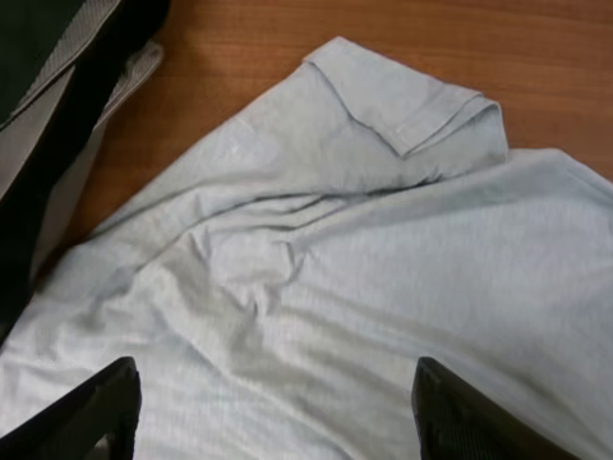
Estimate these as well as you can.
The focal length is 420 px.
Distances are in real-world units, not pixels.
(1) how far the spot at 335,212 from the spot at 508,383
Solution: 16.9cm
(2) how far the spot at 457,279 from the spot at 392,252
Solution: 5.1cm
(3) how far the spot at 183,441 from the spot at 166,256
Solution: 11.8cm
